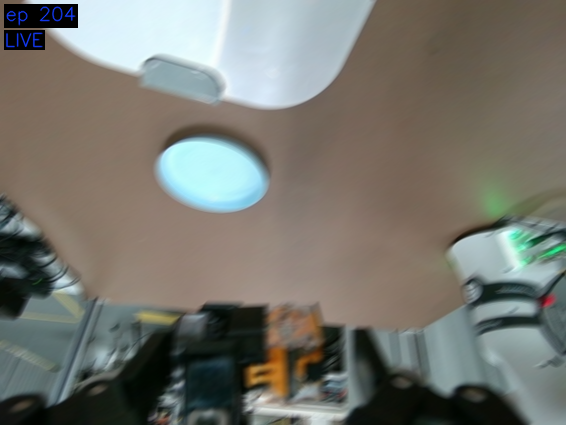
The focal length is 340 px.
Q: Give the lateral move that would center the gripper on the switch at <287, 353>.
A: right 12mm
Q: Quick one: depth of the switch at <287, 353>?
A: 134mm
